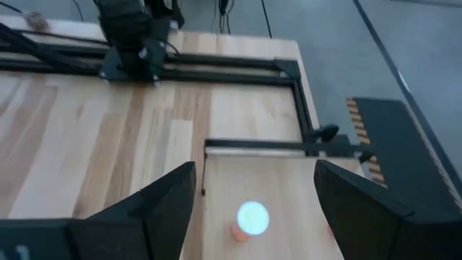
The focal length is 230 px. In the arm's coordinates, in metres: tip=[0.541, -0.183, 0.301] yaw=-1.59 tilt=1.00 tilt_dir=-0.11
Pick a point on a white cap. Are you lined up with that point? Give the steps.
White cap: at (253, 212)
Where the gripper would land, going straight down: (223, 239)
Gap right in the picture: about 0.019 m
Gap up in the picture: about 0.009 m
Picture right, in the arm's axes = (cos(yaw), sin(yaw)) = (cos(-1.59), sin(-1.59)) = (-0.019, -1.000)
Picture up, in the arm's axes = (-sin(yaw), cos(yaw)) = (1.000, -0.019)
Move = gap right * picture right + gap up * picture up = 0.019 * (-0.019, -1.000) + 0.009 * (1.000, -0.019) = (0.009, -0.019) m
New position = tip + move = (0.541, -0.183) + (0.009, -0.019) = (0.550, -0.202) m
Length of the move = sqrt(0.009^2 + (-0.019)^2) = 0.021 m
Lined up (within 0.02 m)? 0.021 >= 0.02, so no
